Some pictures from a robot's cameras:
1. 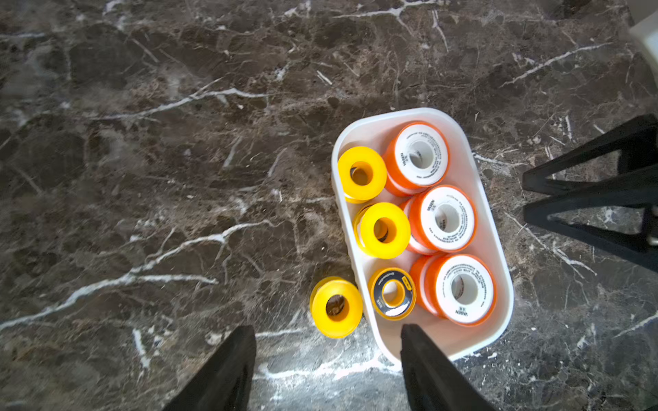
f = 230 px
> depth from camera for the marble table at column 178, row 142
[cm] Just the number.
27.5
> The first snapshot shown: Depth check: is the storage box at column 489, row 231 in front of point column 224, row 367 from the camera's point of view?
no
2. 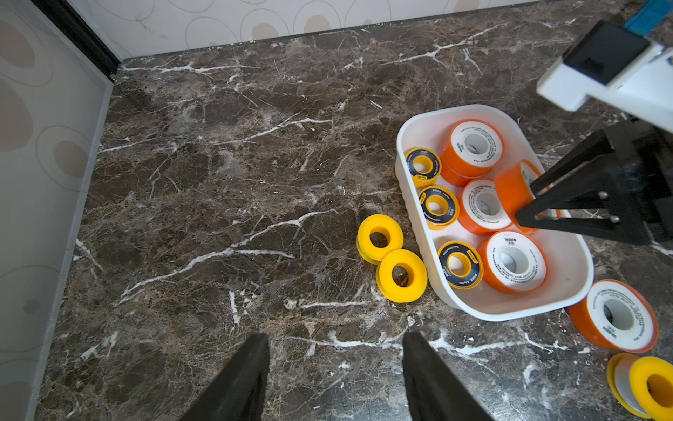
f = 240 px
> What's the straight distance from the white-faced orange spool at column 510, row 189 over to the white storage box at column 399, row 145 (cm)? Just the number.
12.8
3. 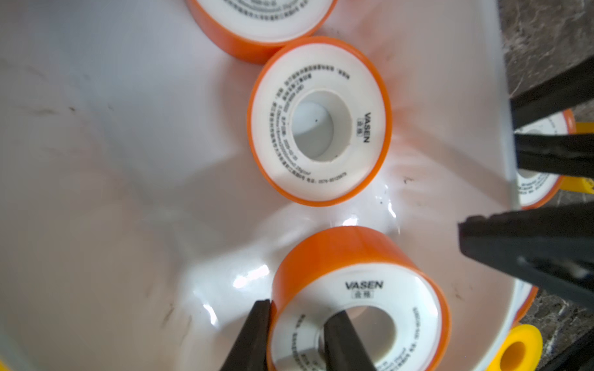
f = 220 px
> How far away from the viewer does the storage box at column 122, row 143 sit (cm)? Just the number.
10.5
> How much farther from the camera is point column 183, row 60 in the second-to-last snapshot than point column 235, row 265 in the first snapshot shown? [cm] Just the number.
19.7
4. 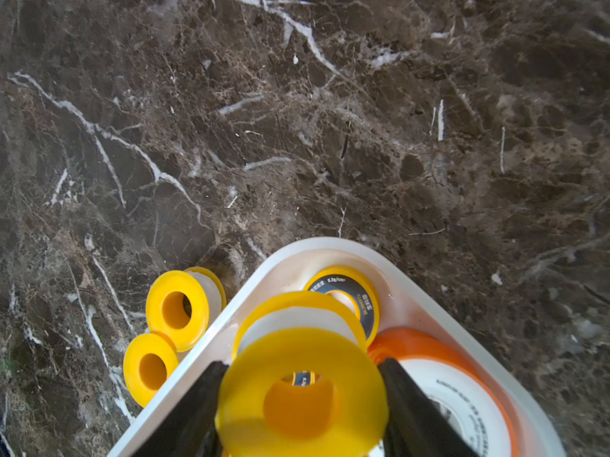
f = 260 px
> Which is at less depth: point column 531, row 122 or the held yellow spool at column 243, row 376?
held yellow spool at column 243, row 376
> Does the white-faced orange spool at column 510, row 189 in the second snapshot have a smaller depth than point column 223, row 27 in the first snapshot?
yes
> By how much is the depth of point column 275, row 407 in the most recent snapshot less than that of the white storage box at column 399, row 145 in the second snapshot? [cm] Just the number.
21.5
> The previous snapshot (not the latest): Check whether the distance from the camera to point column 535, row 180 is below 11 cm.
no
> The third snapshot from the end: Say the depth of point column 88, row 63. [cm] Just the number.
46.0
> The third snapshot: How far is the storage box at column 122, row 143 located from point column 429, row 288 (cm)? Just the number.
14.5
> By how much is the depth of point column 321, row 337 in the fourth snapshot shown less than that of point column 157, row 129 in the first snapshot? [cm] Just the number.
19.4
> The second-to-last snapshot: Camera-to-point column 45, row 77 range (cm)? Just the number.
8.7
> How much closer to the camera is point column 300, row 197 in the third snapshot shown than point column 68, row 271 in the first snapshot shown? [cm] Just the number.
13.4
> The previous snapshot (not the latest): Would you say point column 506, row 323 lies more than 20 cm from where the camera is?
no
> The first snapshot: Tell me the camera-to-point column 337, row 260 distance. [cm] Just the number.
28.7
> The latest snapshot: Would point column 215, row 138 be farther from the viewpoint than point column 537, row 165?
yes
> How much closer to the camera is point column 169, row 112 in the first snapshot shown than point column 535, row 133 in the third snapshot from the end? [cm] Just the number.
10.6
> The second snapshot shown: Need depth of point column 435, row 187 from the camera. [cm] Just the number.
33.0
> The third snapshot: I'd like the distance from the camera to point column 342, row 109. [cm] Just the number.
11.0
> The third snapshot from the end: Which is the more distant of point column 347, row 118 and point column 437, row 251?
point column 347, row 118
